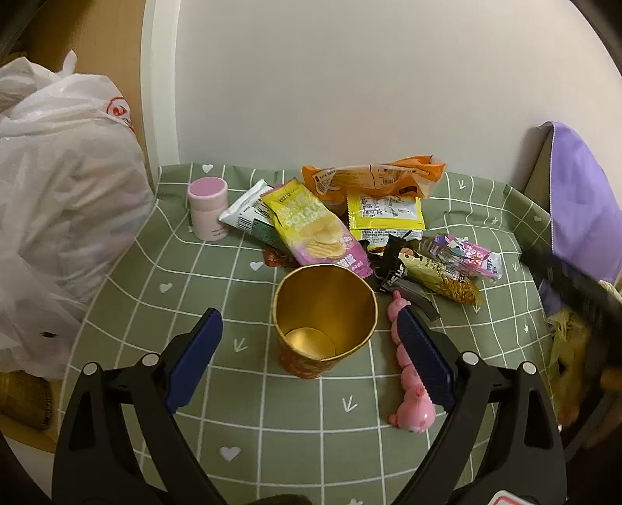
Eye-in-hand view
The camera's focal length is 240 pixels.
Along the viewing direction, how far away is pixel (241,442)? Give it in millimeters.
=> 134mm
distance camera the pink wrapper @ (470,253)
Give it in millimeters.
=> 267mm
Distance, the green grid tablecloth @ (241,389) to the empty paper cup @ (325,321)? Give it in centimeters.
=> 9.4cm
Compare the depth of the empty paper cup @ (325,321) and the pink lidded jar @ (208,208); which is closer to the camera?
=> The empty paper cup
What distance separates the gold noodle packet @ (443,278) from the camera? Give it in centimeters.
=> 24.5cm
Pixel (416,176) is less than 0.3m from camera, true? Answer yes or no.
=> Yes
